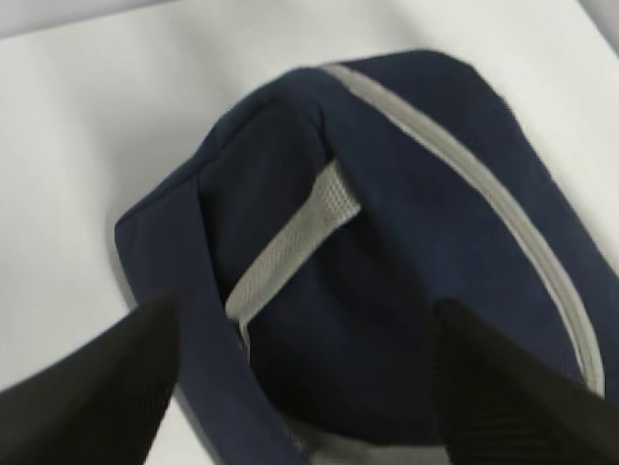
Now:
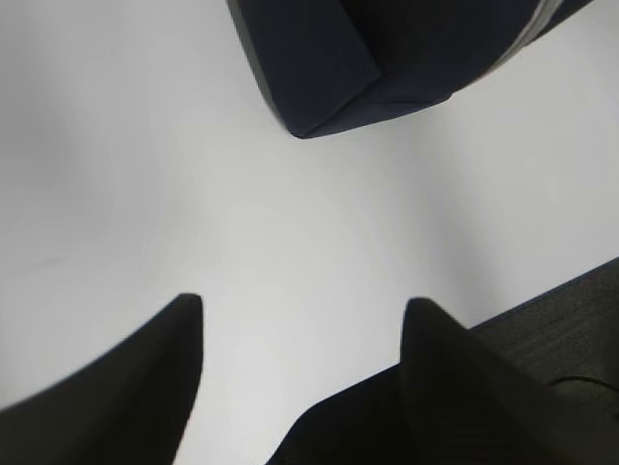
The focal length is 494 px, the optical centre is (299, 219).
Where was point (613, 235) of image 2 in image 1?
out of view
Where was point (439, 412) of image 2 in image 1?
on the gripper
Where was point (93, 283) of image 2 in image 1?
out of view
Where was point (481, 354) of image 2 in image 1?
on the gripper
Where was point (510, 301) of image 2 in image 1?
out of view
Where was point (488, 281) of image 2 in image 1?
out of view
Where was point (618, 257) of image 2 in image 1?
out of view
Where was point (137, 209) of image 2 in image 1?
out of view
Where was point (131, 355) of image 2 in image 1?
on the gripper
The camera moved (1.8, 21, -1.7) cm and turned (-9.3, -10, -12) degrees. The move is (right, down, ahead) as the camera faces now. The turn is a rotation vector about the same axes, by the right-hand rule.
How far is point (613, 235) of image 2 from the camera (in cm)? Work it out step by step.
Same point in image 1: out of view, so can't triangulate
Estimated depth: about 44.4 cm
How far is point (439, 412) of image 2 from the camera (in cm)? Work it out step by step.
Same point in image 1: it moves with the camera, so can't triangulate
Estimated depth: about 10.4 cm
